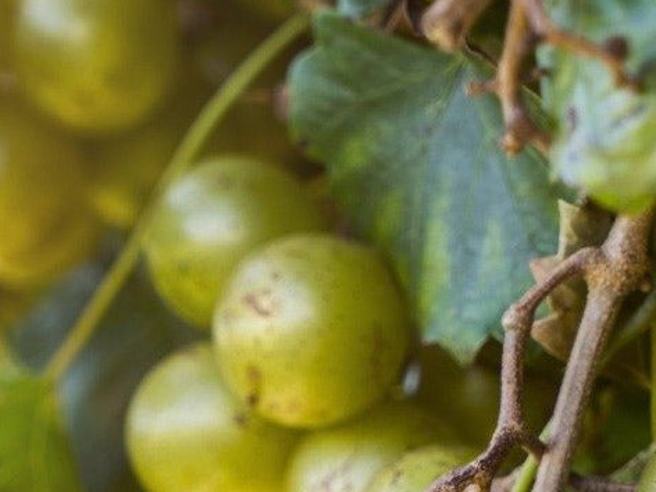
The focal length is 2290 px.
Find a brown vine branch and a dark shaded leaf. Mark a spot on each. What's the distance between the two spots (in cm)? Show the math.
Brown vine branch: pixel (584, 362), depth ≈ 22.7 cm
Dark shaded leaf: pixel (425, 174), depth ≈ 26.9 cm
Difference across the image ≈ 2.7 cm
Depth difference = 26.9 − 22.7 = 4.2 cm
Straight-line distance = √(difference across the image² + depth difference²) = √(2.7² + 4.2²) = 5.0 cm
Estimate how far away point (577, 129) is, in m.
0.203
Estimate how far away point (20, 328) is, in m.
0.360
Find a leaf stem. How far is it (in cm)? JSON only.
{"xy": [167, 178], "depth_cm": 30.8}
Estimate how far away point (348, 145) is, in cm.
27.5
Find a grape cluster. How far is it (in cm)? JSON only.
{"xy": [28, 63], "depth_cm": 31.2}
